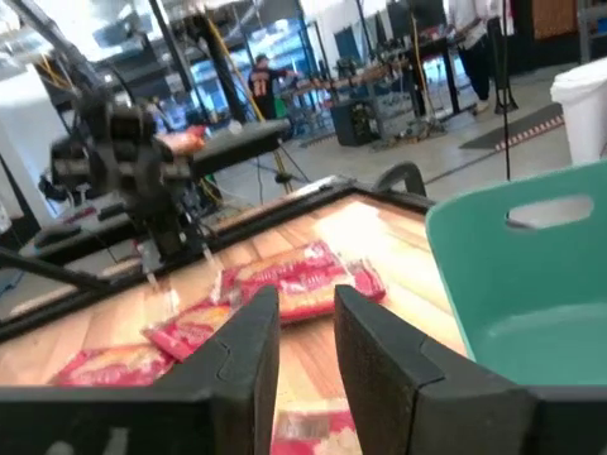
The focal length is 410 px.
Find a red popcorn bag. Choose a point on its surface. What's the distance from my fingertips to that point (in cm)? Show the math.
Where the fingertips would meet: at (311, 298), depth ≈ 10.9 cm
Red popcorn bag: at (180, 334), depth ≈ 48.1 cm
Forward = object depth − fingertip depth = 48.1 − 10.9 = 37.2 cm
Right of the fingertips ≈ -11.8 cm
Down from the fingertips ≈ 10.5 cm
Distance = √(forward² + right² + down²) = √(37.2² + (-11.8)² + 10.5²) = 40.4 cm
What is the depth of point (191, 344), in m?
0.456
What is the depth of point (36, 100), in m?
4.865
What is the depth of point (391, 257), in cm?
53.2
